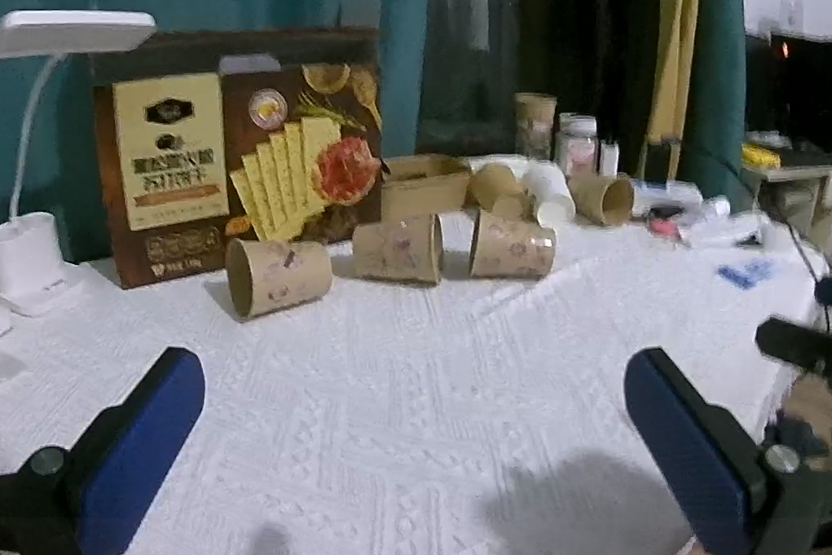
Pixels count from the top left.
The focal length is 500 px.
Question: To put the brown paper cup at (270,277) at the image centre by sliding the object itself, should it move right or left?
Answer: Right

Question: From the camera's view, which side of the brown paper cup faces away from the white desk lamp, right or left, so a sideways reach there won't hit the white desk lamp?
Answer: Right

